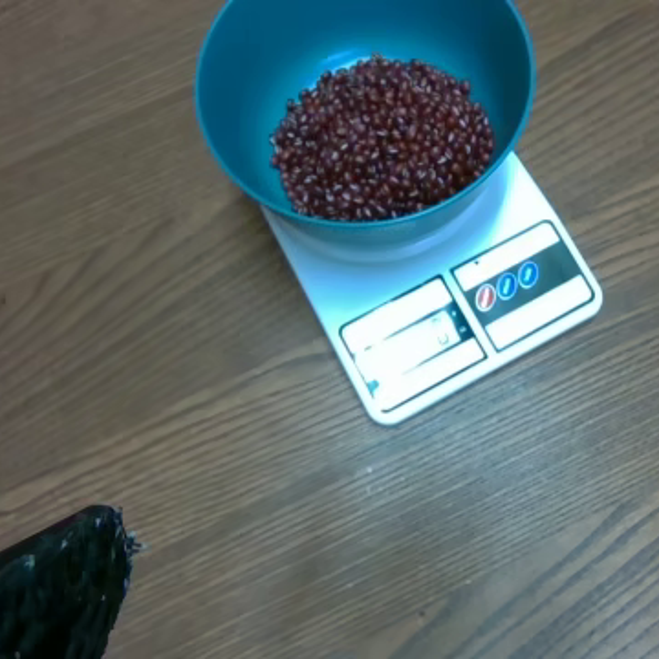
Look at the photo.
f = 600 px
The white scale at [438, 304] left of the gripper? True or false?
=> False
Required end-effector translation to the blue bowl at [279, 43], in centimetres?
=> left by 7.8; up by 7.1; forward by 30.2
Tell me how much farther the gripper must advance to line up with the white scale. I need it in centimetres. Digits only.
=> 24.5
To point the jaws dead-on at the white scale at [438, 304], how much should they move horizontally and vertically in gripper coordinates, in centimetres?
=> right by 1.2; down by 6.6
